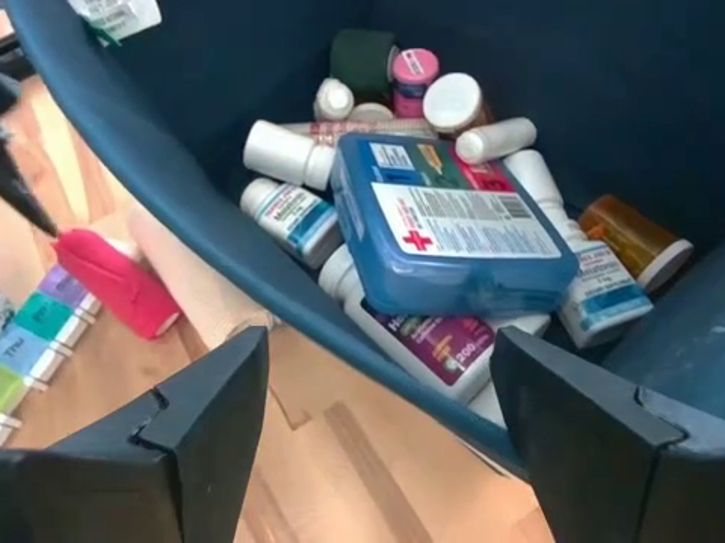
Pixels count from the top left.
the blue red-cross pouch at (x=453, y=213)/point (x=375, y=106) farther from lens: Point (x=375, y=106)
